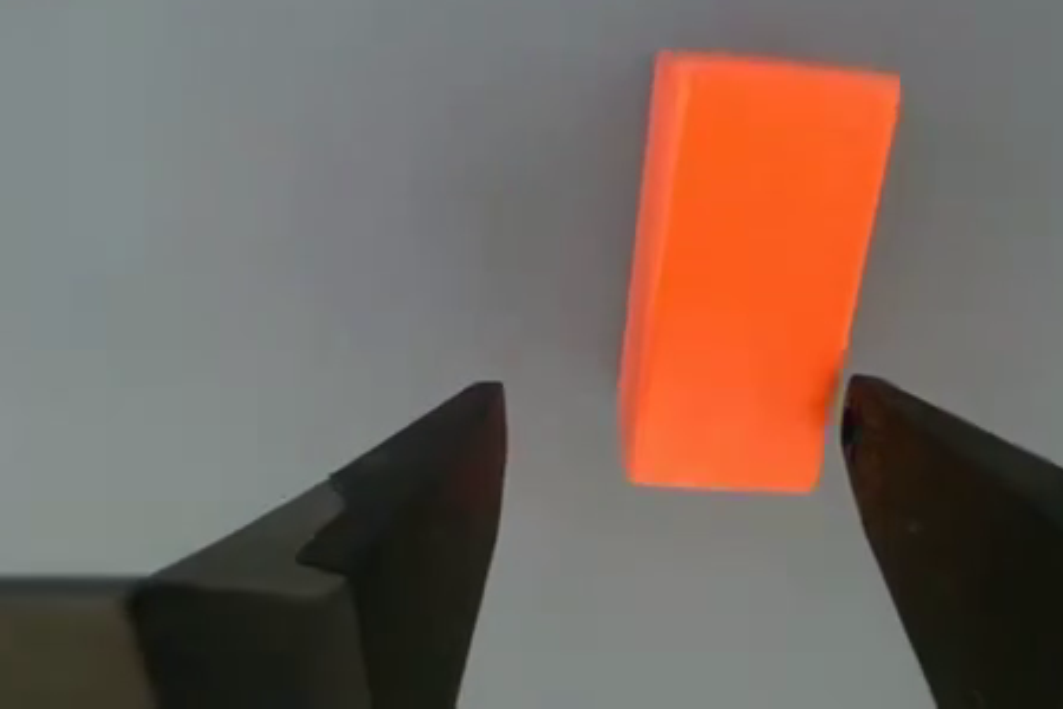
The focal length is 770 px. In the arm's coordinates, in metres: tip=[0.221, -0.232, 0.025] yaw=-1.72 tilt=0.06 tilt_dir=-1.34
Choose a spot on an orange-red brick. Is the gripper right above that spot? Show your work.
Orange-red brick: at (759, 272)
Spot straight below the gripper: (665, 393)
Error right in the picture ≈ 0.013 m
Error up in the picture ≈ 0.019 m
Picture right, in the arm's axes = (cos(yaw), sin(yaw)) = (cos(-1.72), sin(-1.72)) = (-0.149, -0.989)
Picture up, in the arm's axes = (-sin(yaw), cos(yaw)) = (0.989, -0.149)
Move = error right × picture right + error up × picture up = 0.013 × (-0.149, -0.989) + 0.019 × (0.989, -0.149) = (0.017, -0.016) m
Target = tip + move = (0.221, -0.232) + (0.017, -0.016) = (0.238, -0.248) m
Length of the move = √(0.017² + (-0.016)²) = 0.023 m
Lined up (within 0.02 m)? 0.023 ≥ 0.02, so no
